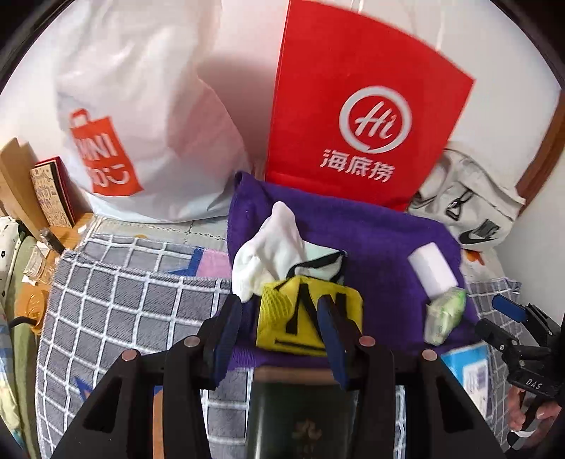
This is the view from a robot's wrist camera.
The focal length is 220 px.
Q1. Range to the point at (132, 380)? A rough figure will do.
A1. approximately 5cm

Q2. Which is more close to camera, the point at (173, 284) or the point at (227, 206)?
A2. the point at (173, 284)

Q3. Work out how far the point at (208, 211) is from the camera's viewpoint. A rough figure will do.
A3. approximately 25cm

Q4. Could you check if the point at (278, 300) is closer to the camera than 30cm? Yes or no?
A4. yes

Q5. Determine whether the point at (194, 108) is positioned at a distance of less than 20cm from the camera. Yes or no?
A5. yes

